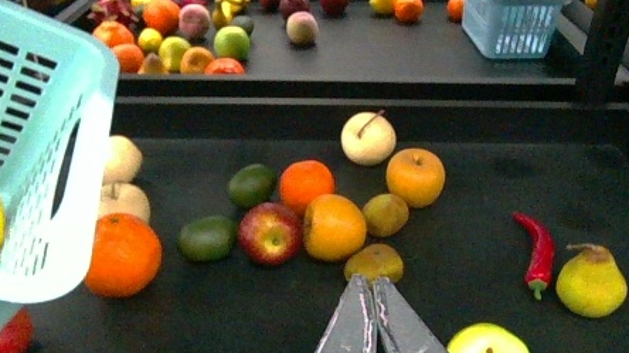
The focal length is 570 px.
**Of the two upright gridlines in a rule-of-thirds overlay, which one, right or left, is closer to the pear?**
Right.

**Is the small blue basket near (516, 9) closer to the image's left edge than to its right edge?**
No.

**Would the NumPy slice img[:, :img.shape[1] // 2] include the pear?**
No.

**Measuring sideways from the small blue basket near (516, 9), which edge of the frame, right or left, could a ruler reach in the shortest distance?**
Right.

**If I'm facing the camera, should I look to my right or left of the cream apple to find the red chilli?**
Left.

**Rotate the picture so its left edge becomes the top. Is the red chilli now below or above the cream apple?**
Below.

